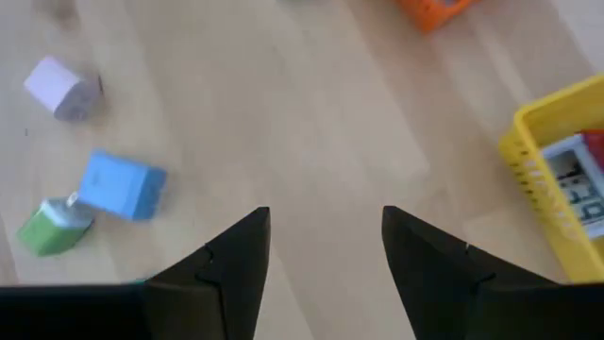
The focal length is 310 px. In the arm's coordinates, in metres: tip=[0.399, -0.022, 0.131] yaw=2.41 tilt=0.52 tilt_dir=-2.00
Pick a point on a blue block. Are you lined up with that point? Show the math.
Blue block: at (123, 183)
Going straight down, the gripper lands at: (342, 214)
Error right in the picture ≈ -0.176 m
Error up in the picture ≈ 0.024 m
Picture right, in the arm's axes = (cos(yaw), sin(yaw)) = (cos(2.41), sin(2.41)) = (-0.744, 0.668)
Picture up, in the arm's axes = (-sin(yaw), cos(yaw)) = (-0.668, -0.744)
Move = error right · picture right + error up · picture up = -0.176 · (-0.744, 0.668) + 0.024 · (-0.668, -0.744) = (0.115, -0.135) m
Goal = tip + move = (0.399, -0.022) + (0.115, -0.135) = (0.514, -0.157) m
Length of the move = √(0.115² + (-0.135)²) = 0.177 m
Lined up (within 0.02 m)? 0.177 ≥ 0.02, so no
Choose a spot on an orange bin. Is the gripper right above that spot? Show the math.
Orange bin: at (430, 18)
Going straight down, the gripper lands at: (342, 214)
Error right in the picture ≈ 0.066 m
Error up in the picture ≈ 0.140 m
Picture right, in the arm's axes = (cos(yaw), sin(yaw)) = (cos(2.41), sin(2.41)) = (-0.744, 0.668)
Picture up, in the arm's axes = (-sin(yaw), cos(yaw)) = (-0.668, -0.744)
Move = error right · picture right + error up · picture up = 0.066 · (-0.744, 0.668) + 0.140 · (-0.668, -0.744) = (-0.143, -0.060) m
Goal = tip + move = (0.399, -0.022) + (-0.143, -0.060) = (0.256, -0.082) m
Length of the move = √((-0.143)² + (-0.060)²) = 0.155 m
Lined up (within 0.02 m)? 0.155 ≥ 0.02, so no
